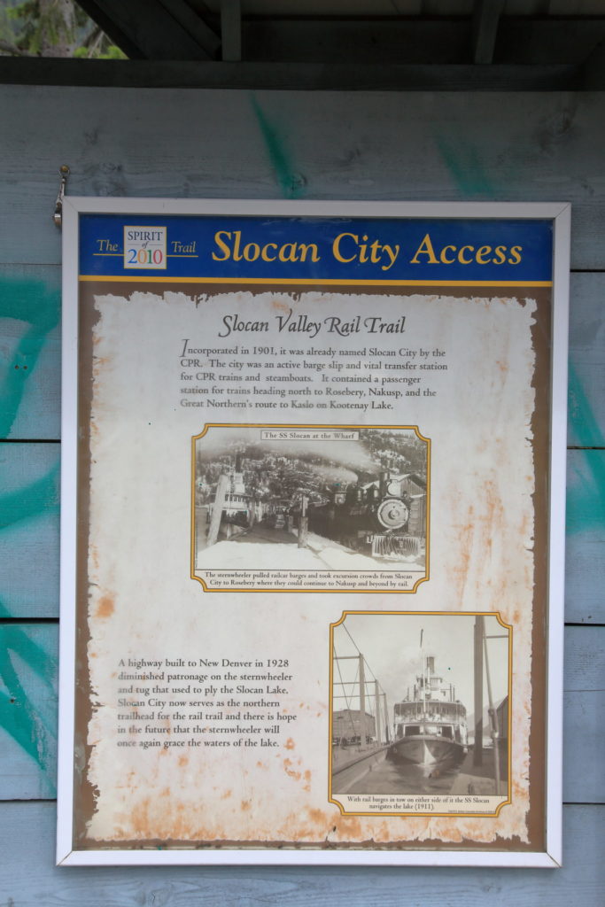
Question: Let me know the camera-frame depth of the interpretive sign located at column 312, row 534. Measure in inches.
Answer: 44.0

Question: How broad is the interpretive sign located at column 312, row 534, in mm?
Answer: 645

